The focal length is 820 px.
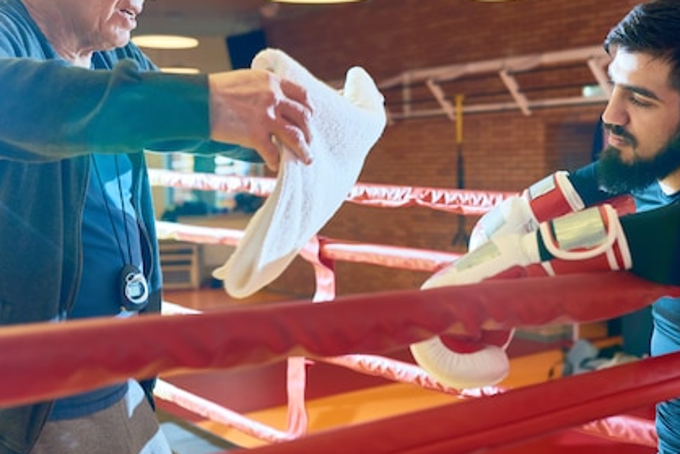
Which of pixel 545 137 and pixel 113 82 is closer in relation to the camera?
pixel 113 82

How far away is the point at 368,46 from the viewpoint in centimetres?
944

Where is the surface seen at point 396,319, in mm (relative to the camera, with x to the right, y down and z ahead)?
(50, 83, 726)

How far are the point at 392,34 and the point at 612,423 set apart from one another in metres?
7.79

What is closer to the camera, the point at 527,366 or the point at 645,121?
the point at 645,121

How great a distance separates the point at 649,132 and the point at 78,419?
93cm

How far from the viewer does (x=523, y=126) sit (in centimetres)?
767

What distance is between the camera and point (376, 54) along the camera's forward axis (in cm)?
934

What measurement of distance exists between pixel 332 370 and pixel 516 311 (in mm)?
5364

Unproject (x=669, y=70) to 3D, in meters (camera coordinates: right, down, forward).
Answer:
(0.49, -0.23, 1.19)

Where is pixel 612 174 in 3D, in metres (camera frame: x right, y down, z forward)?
(0.43, -0.08, 1.28)

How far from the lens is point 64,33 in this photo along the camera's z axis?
3.85ft

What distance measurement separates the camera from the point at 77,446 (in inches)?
43.9

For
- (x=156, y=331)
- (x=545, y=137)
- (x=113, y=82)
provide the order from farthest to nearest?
(x=545, y=137) > (x=113, y=82) > (x=156, y=331)

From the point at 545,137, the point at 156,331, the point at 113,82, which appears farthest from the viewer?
the point at 545,137

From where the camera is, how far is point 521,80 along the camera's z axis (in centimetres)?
765

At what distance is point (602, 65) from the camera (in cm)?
671

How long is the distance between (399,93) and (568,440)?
221 inches

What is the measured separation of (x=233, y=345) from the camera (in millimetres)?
662

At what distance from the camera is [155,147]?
1100mm

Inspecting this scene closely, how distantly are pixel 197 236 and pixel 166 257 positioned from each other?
8210 millimetres

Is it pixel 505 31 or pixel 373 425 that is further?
pixel 505 31

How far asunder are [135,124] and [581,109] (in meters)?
6.76
